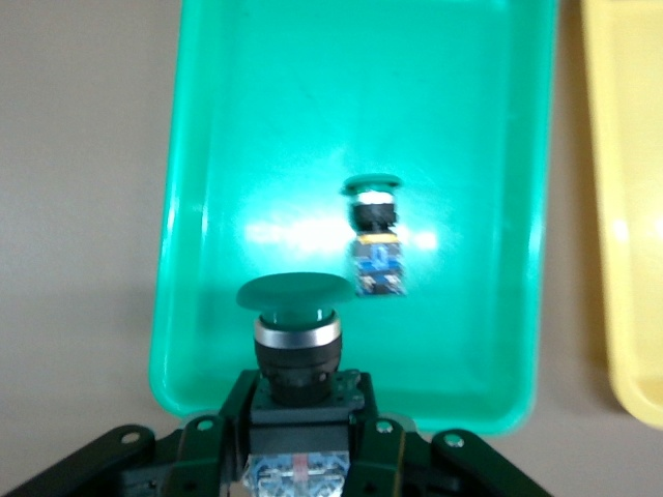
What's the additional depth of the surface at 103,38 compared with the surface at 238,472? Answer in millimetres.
157 mm

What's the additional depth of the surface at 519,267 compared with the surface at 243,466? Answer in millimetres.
152 mm

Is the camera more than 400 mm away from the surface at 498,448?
No

